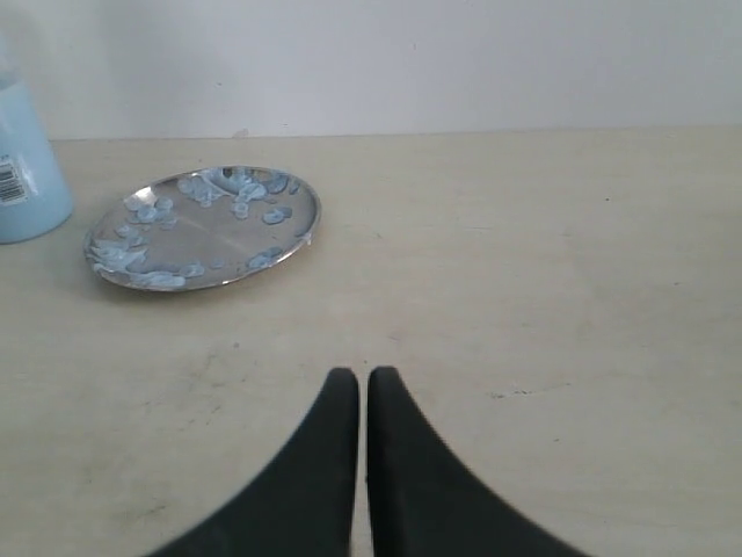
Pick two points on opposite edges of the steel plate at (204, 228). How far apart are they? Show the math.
Real span ≈ 19.6 cm
Opposite edges: (85, 252), (320, 205)
Apparent span = √((320 − 85)² + (252 − 205)²) = 240 px
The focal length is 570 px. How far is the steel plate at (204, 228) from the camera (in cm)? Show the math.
Distance from the camera = focal length × real span / apparent span = 570 × 19.6 / 240 = 46.5 cm
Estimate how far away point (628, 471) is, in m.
0.29
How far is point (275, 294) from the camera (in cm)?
43.1
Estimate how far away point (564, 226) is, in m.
0.48
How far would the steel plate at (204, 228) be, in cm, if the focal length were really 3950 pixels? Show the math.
Distance from the camera = focal length × real span / apparent span = 3950 × 19.6 / 240 = 322.6 cm
